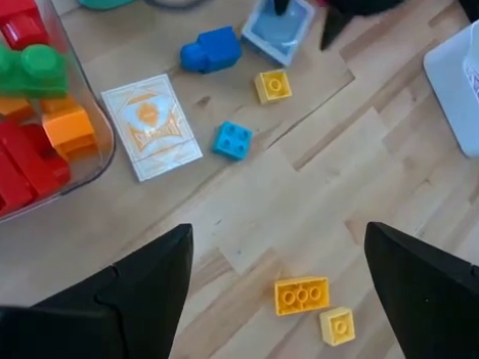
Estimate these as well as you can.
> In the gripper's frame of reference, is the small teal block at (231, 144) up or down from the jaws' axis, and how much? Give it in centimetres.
3.0 down
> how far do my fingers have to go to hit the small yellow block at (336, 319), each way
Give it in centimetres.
8.5 to the right, 22.4 down and 20.2 forward
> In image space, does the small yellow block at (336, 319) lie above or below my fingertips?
below
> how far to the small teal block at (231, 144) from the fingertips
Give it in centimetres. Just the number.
24.4
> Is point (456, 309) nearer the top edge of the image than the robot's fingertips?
no
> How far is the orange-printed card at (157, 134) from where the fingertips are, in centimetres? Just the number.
24.0
